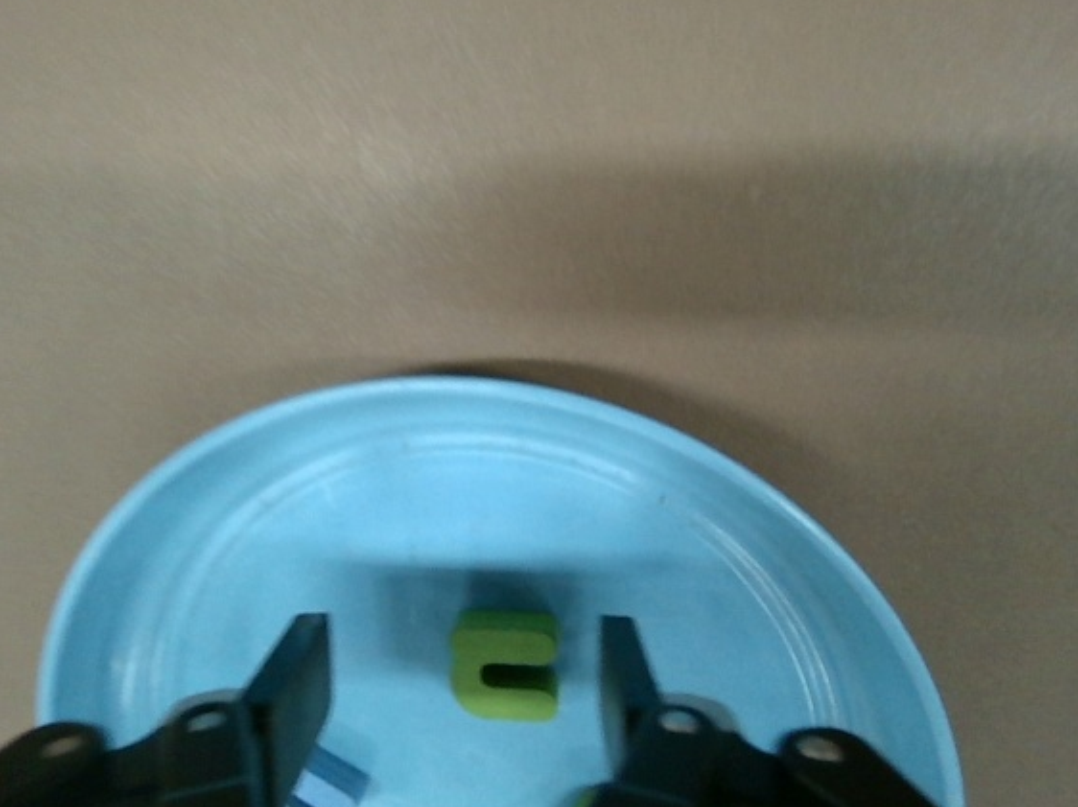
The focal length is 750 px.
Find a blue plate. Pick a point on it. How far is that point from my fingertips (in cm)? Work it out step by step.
Where the fingertips would meet: pixel (461, 678), depth ≈ 16.4 cm
Blue plate: pixel (390, 505), depth ≈ 16.4 cm
Forward = object depth - fingertip depth = 16.4 - 16.4 = 0.0 cm
Right of the fingertips ≈ -1.6 cm
Down from the fingertips ≈ -3.8 cm
Total distance = sqrt(forward^2 + right^2 + down^2) = sqrt(0.0^2 + (-1.6)^2 + (-3.8)^2) = 4.1 cm
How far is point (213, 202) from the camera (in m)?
0.161
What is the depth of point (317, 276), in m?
0.162
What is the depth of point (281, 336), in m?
0.166
